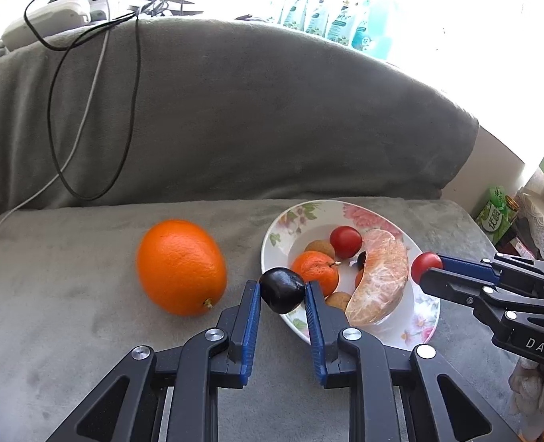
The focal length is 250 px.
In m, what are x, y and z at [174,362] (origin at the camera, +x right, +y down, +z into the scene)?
(-0.033, 0.047, 0.067)

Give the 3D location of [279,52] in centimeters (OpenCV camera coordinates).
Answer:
(0.6, -16.1, 19.4)

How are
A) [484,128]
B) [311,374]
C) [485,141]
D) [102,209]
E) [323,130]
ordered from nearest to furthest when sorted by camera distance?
[311,374] → [102,209] → [323,130] → [484,128] → [485,141]

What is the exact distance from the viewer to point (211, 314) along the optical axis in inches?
6.84

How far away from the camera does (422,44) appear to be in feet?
2.902

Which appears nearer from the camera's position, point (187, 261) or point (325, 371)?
point (325, 371)

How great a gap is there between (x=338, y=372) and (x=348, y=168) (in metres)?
0.300

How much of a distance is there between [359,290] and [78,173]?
0.305 metres

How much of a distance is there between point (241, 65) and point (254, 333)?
0.715 ft

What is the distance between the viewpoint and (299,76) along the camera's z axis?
218 mm

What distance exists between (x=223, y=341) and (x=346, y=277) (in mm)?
171

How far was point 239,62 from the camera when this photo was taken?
0.192 meters

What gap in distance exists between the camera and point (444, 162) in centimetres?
36.4

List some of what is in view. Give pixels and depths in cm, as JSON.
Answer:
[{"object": "dark plum", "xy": [282, 289], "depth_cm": 11.3}, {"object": "peeled pomelo wedge", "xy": [379, 278], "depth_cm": 16.6}, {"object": "red cherry tomato", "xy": [427, 266], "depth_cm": 13.9}, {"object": "mandarin", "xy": [314, 271], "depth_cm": 17.9}, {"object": "grey couch backrest", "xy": [247, 118], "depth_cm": 23.7}, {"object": "floral white plate", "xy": [423, 314], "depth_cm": 17.9}]

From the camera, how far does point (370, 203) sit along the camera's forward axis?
33.3cm

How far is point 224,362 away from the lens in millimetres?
69

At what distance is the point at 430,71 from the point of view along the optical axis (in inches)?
39.33

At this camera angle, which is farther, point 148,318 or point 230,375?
point 148,318
